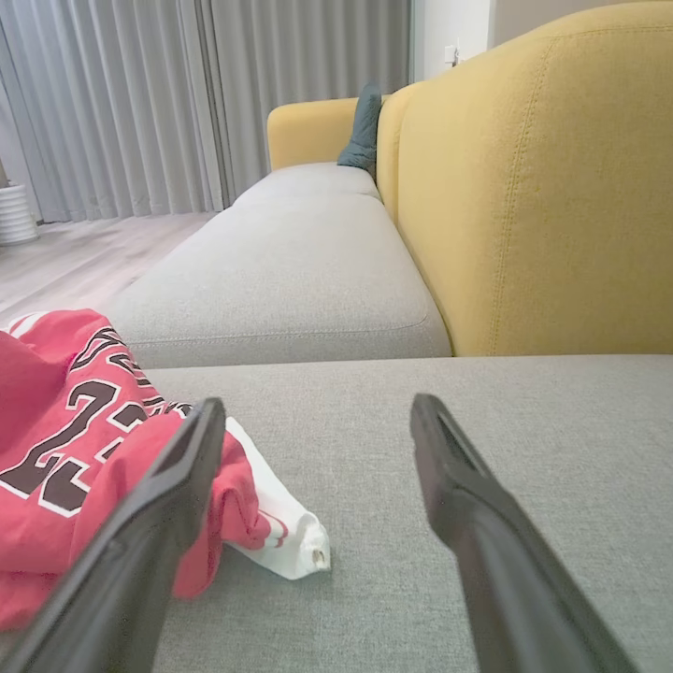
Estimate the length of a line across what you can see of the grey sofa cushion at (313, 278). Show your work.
Actual span ≈ 49.5 cm
Edges: (132, 285), (418, 274)
Apparent span = √((418 − 132)² + (285 − 274)²) = 286 px
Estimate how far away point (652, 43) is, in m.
0.410
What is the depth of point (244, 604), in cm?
22.4
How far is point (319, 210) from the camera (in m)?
1.237
